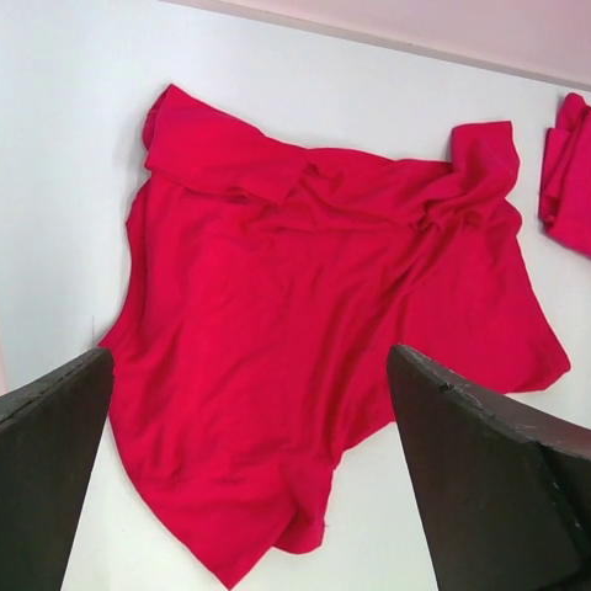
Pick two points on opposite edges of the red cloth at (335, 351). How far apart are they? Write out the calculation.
True span ≈ 44.2 cm
Opposite edges: (315, 547), (357, 152)
Span in pixels = √((357 − 315)² + (547 − 152)²) = 397 px
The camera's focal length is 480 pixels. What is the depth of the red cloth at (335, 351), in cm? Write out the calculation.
Distance from the camera = focal length × true span / span in pixels = 480 × 44.2 / 397 = 53.4 cm
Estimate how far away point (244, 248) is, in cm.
51.6
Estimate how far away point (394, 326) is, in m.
0.559
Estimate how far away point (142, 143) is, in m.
0.516
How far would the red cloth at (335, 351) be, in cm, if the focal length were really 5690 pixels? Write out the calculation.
Distance from the camera = focal length × true span / span in pixels = 5690 × 44.2 / 397 = 633.5 cm
